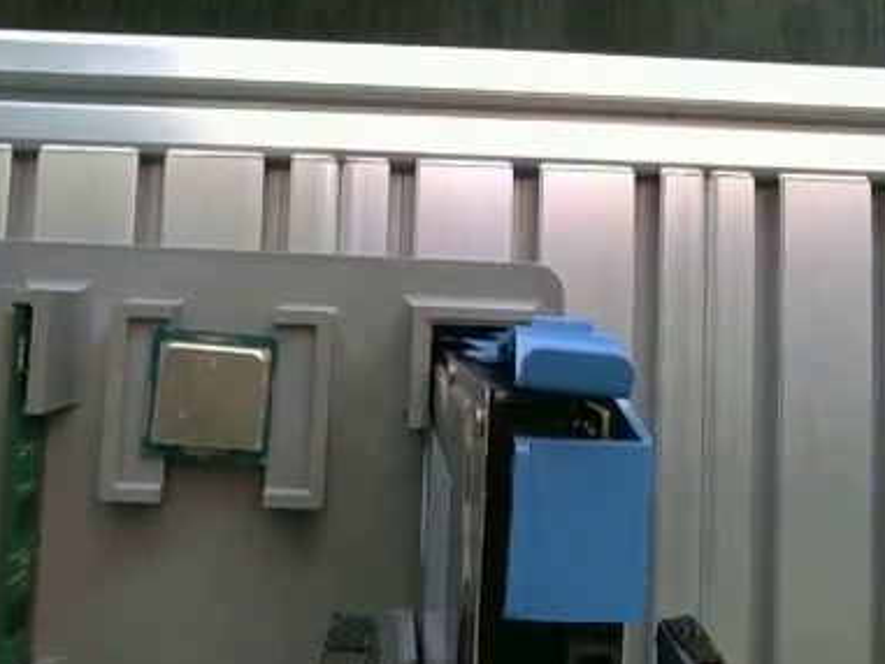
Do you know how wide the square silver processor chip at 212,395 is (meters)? Maybe 0.032 meters.
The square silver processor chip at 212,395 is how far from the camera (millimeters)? Maybe 263 millimeters.
